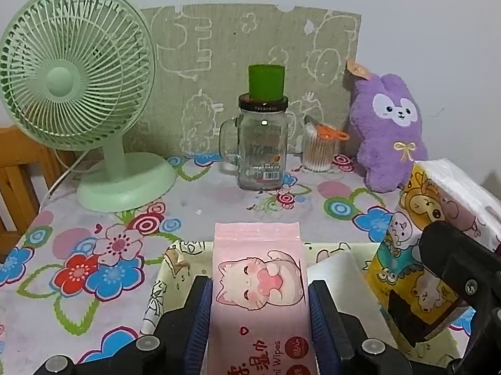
Prompt: how far the purple plush rabbit located at (x=384, y=112) from the green desk fan located at (x=76, y=64)
(A) 0.068 m (B) 0.242 m (C) 0.456 m (D) 0.129 m
Response: C

Prompt: Please report the distance between the lens and the purple plush rabbit located at (x=384, y=112).
(A) 0.472 m (B) 0.662 m (C) 0.929 m
Response: A

Prompt: What's the range from the camera to the green lid located at (x=267, y=78)?
(A) 0.397 m (B) 0.884 m (C) 0.266 m (D) 0.593 m
Response: A

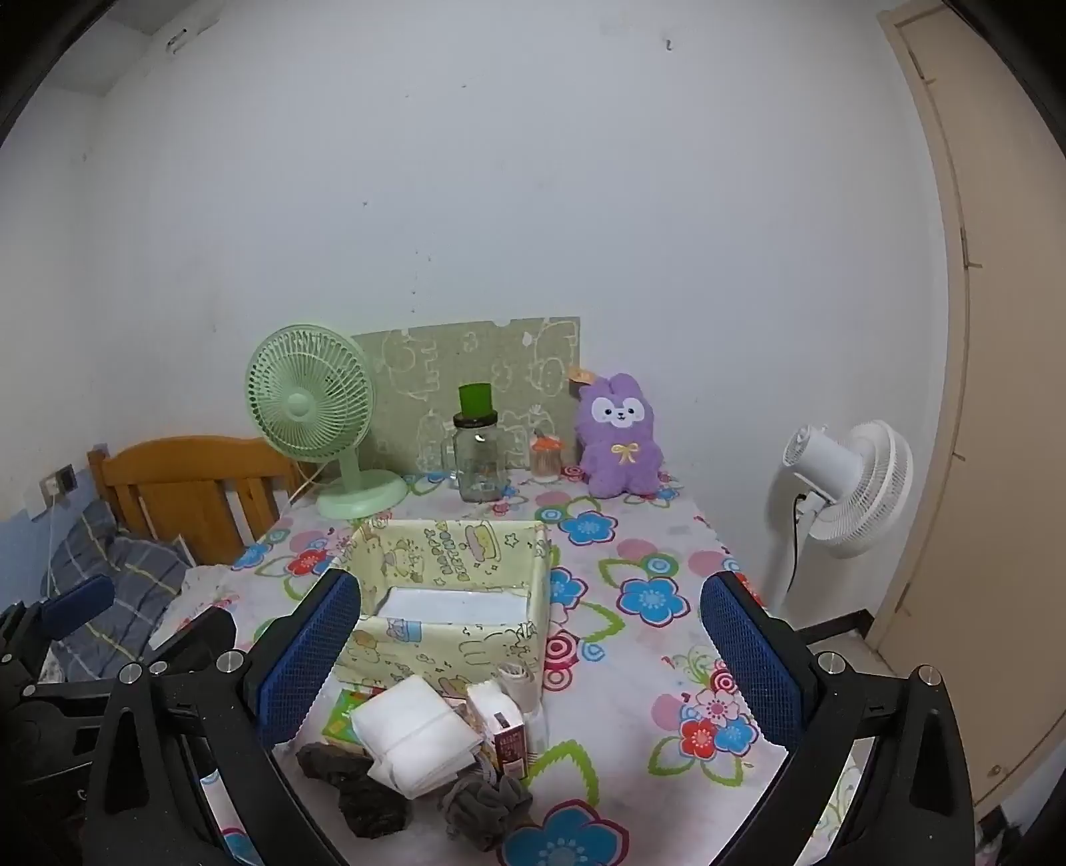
Prompt: how far the flowered cloth located at (x=657, y=762) from the fabric storage box located at (x=457, y=560)
(A) 0.094 m (B) 0.162 m (C) 0.279 m
Response: C

Prompt: Please report the distance between the lens and the purple plush bunny located at (x=623, y=458).
(A) 0.638 m (B) 1.094 m
Response: A

Prompt: What's the range from the camera to the green desk fan located at (x=308, y=389)?
(A) 0.080 m (B) 0.148 m (C) 0.512 m (D) 0.275 m
Response: C

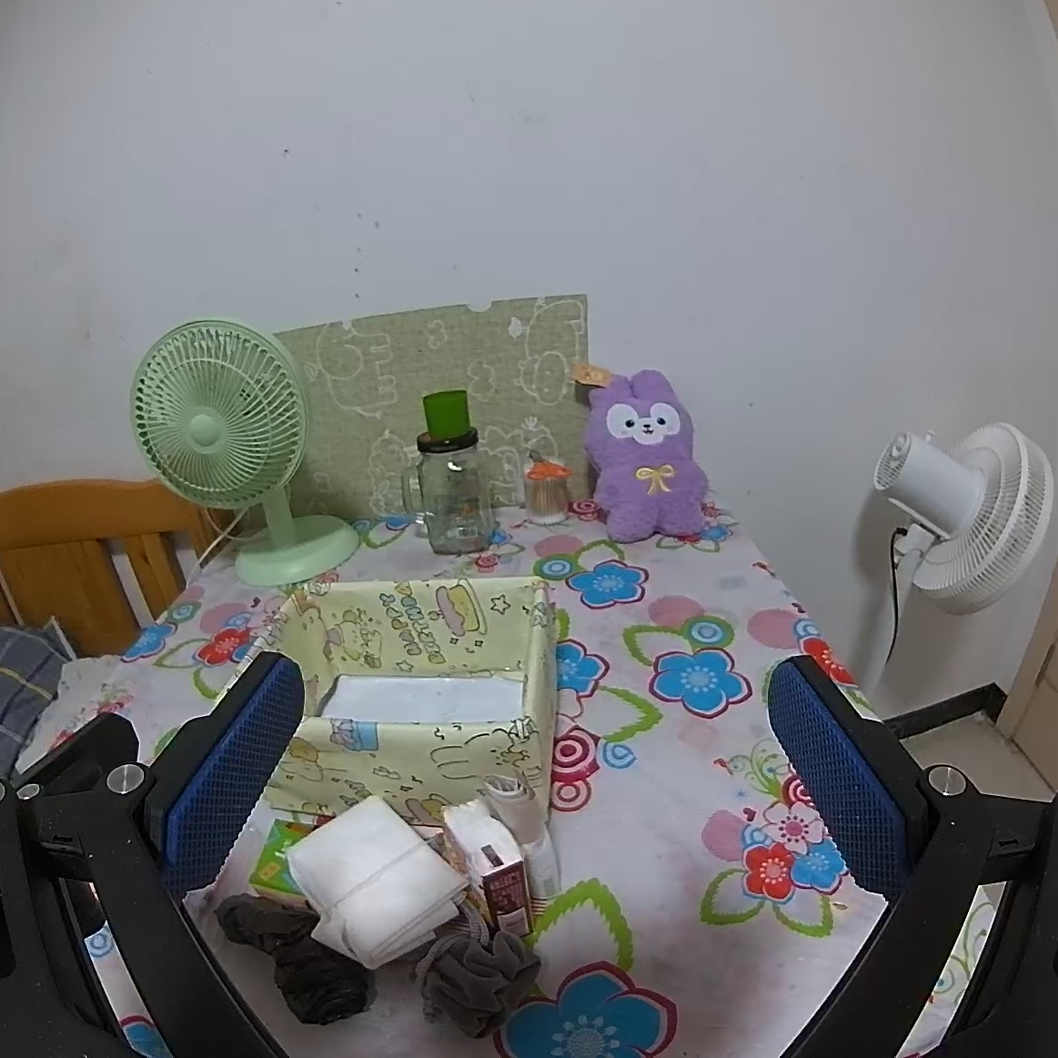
Prompt: how far the yellow cartoon-print fabric box located at (x=486, y=624) from the purple plush bunny located at (x=638, y=436)
(A) 0.338 m (B) 0.561 m
Response: A

Prompt: Please report the distance between the lens and the purple plush bunny located at (x=638, y=436).
(A) 0.438 m (B) 0.655 m
Response: B

Prompt: What's the range from the camera to the yellow cartoon-print fabric box located at (x=486, y=624)?
(A) 0.407 m (B) 0.216 m
Response: A

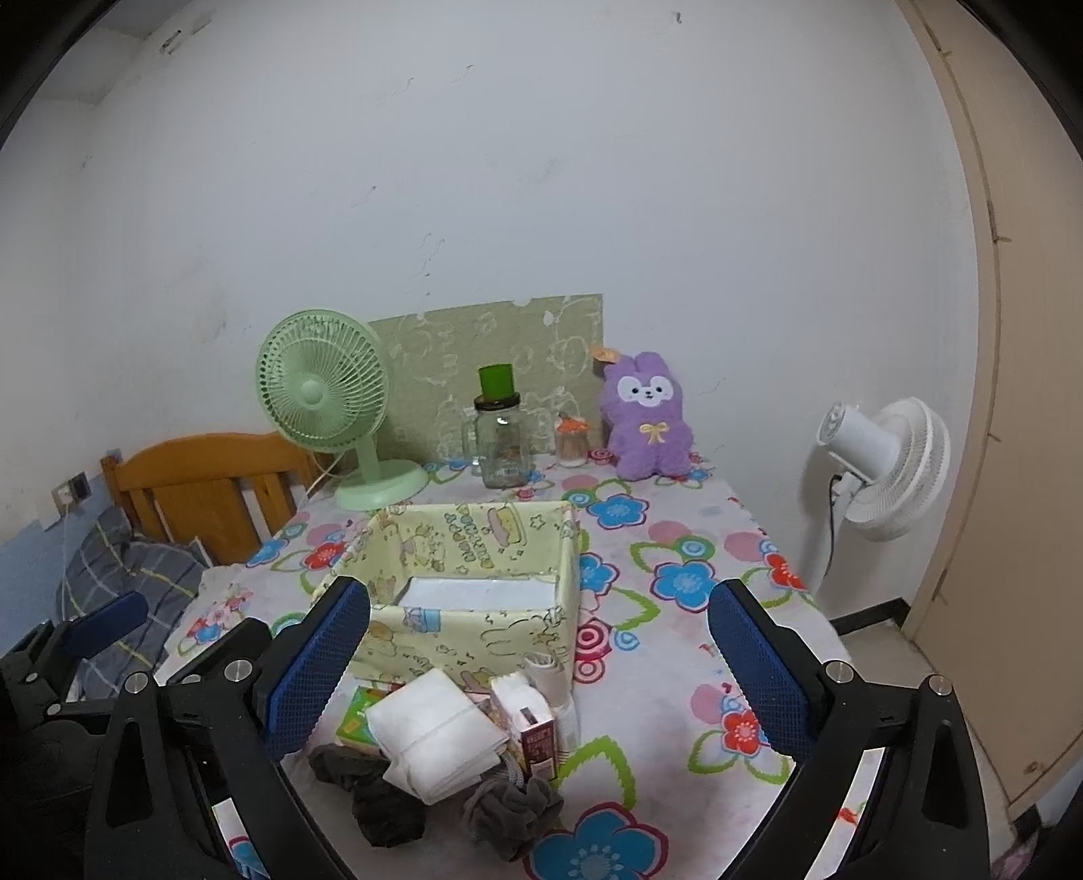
Prompt: how far the yellow cartoon-print fabric box located at (x=532, y=539) from the purple plush bunny located at (x=641, y=395)
(A) 0.228 m (B) 0.152 m (C) 0.343 m
Response: C

Prompt: Please report the distance between the lens and the yellow cartoon-print fabric box located at (x=532, y=539).
(A) 0.396 m (B) 0.193 m
Response: A

Prompt: What's the range from the camera to the purple plush bunny located at (x=641, y=395)?
(A) 0.305 m (B) 0.636 m
Response: B

